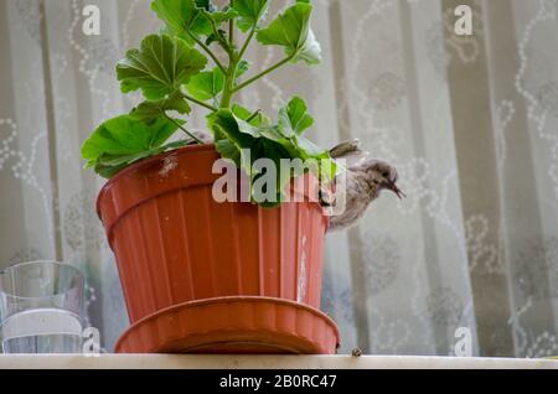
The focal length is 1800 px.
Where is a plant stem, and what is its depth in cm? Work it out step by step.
Position in the image: (263, 73)
Endpoints: (233, 91), (293, 56)
Size in the image = sqrt((293 - 233)^2 + (91 - 56)^2) = 69 px
Physical size: about 6.2 cm
Depth = focal length * physical size / size in the image = 1800 * 6.2 / 69 = 161.7 cm
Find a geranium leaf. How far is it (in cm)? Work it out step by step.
Position in the image: (124, 141)
Endpoints: (82, 156), (182, 122)
Size in the image = sqrt((182 - 82)^2 + (156 - 122)^2) = 106 px
Physical size: about 9.4 cm
Depth = focal length * physical size / size in the image = 1800 * 9.4 / 106 = 159.6 cm
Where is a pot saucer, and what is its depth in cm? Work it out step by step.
Position in the image: (234, 328)
Endpoints: (125, 331), (336, 328)
Size in the image = sqrt((336 - 125)^2 + (331 - 328)^2) = 211 px
Physical size: about 17.5 cm
Depth = focal length * physical size / size in the image = 1800 * 17.5 / 211 = 149.3 cm
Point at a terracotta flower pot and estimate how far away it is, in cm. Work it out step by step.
Position in the image: (213, 263)
Endpoints: (99, 193), (337, 340)
Size in the image = sqrt((337 - 99)^2 + (340 - 193)^2) = 280 px
Physical size: about 23.8 cm
Depth = focal length * physical size / size in the image = 1800 * 23.8 / 280 = 153.0 cm
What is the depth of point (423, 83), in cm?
199.1
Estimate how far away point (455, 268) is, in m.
1.918
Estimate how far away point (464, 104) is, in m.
1.996
